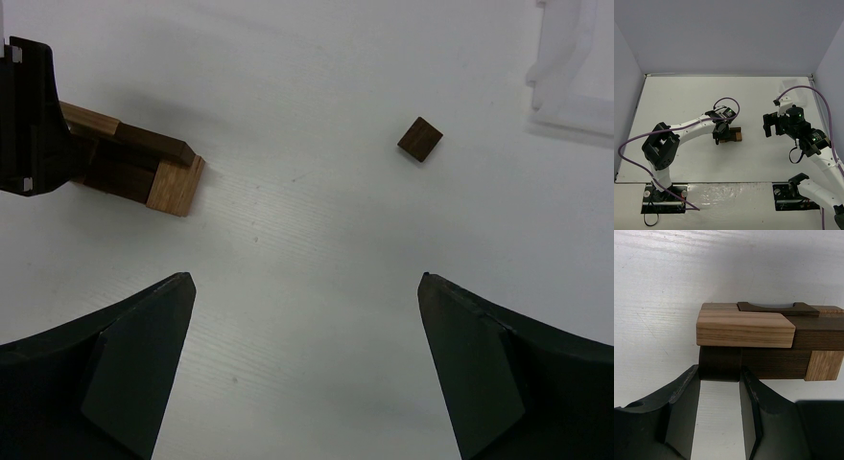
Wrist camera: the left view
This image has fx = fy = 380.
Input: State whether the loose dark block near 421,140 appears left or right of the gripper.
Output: right
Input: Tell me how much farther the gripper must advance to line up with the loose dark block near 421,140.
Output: approximately 21.5 centimeters
